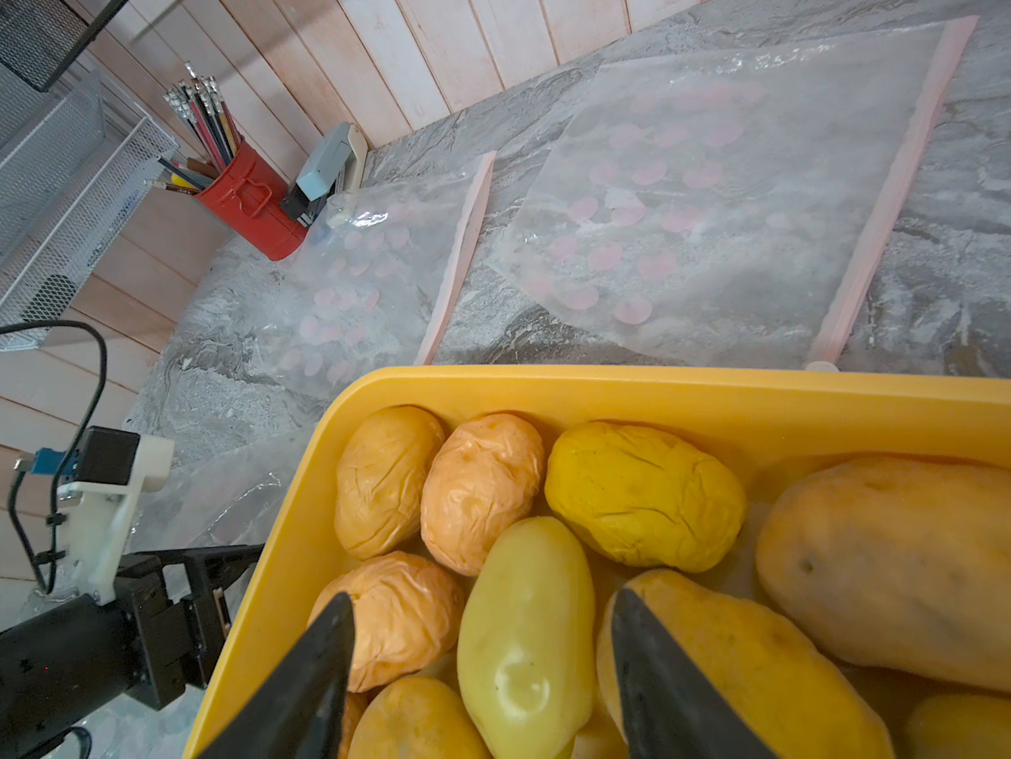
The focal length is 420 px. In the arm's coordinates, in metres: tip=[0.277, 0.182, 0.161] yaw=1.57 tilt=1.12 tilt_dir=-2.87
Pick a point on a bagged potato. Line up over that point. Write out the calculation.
Bagged potato: at (651, 501)
Where the gripper would land: (637, 649)
Gap right in the image ≈ 0.027 m
Gap up in the image ≈ 0.047 m
Image right, in the arm's axes = (cos(yaw), sin(yaw)) = (cos(1.57), sin(1.57)) = (0.001, 1.000)
Image up, in the arm's axes = (-sin(yaw), cos(yaw)) = (-1.000, 0.001)
Move = gap right × image right + gap up × image up = 0.027 × (0.001, 1.000) + 0.047 × (-1.000, 0.001) = (-0.047, 0.027) m
Goal = tip + move = (0.277, 0.182) + (-0.047, 0.027) = (0.230, 0.209) m
Distance to move = √((-0.047)² + 0.027²) = 0.054 m
Already lined up (within 0.02 m)? 0.054 ≥ 0.02, so no
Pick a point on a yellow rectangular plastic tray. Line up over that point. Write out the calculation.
Yellow rectangular plastic tray: at (778, 422)
Where the gripper would land: (637, 649)
Gap right in the image ≈ 0.081 m
Gap up in the image ≈ 0.070 m
Image right, in the arm's axes = (cos(yaw), sin(yaw)) = (cos(1.57), sin(1.57)) = (0.001, 1.000)
Image up, in the arm's axes = (-sin(yaw), cos(yaw)) = (-1.000, 0.001)
Move = gap right × image right + gap up × image up = 0.081 × (0.001, 1.000) + 0.070 × (-1.000, 0.001) = (-0.070, 0.081) m
Goal = tip + move = (0.277, 0.182) + (-0.070, 0.081) = (0.207, 0.263) m
Distance to move = √((-0.070)² + 0.081²) = 0.107 m
Already lined up (within 0.02 m)? 0.107 ≥ 0.02, so no
